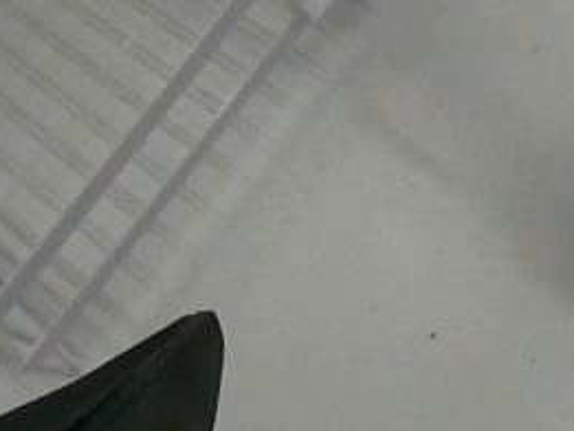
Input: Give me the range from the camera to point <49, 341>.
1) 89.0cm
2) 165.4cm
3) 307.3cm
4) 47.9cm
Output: 4) 47.9cm
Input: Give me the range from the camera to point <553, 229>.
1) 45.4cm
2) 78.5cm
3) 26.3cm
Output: 1) 45.4cm
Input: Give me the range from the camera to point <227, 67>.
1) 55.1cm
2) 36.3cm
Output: 1) 55.1cm
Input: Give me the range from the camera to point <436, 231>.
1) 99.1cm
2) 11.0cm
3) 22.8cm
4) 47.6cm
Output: 4) 47.6cm
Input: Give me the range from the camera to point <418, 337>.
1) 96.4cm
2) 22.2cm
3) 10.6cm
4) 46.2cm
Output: 4) 46.2cm
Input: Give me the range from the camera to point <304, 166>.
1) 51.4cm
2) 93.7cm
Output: 1) 51.4cm
